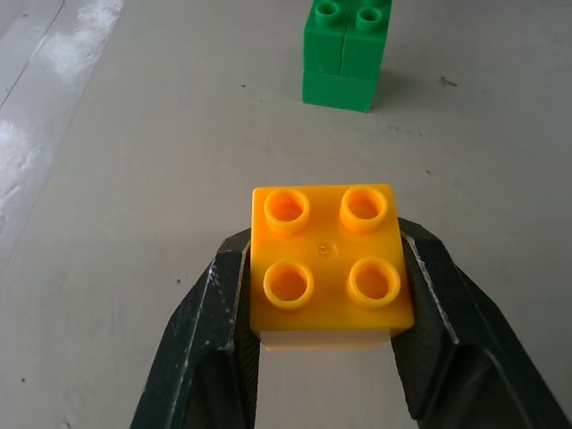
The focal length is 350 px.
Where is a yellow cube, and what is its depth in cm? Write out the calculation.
Location: (329, 260)
Endpoints: (328, 186), (332, 348)
Apparent span = √((332 − 328)² + (348 − 186)²) = 162 px
True span ≈ 3.8 cm
Depth = focal length × true span ÷ apparent span = 350 × 3.8 ÷ 162 = 8.2 cm
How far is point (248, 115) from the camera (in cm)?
16.7
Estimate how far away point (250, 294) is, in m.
0.075
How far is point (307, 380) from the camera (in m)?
0.102
